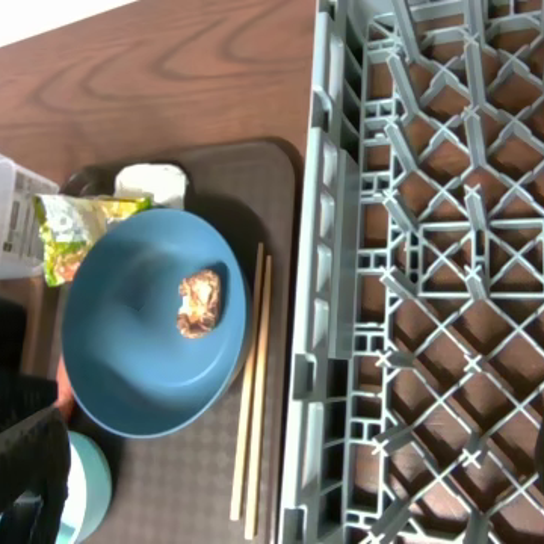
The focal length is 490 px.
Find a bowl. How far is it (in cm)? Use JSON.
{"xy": [150, 377], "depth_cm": 47.3}
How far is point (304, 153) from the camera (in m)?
0.463
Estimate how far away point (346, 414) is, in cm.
38.1
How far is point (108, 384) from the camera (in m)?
0.468
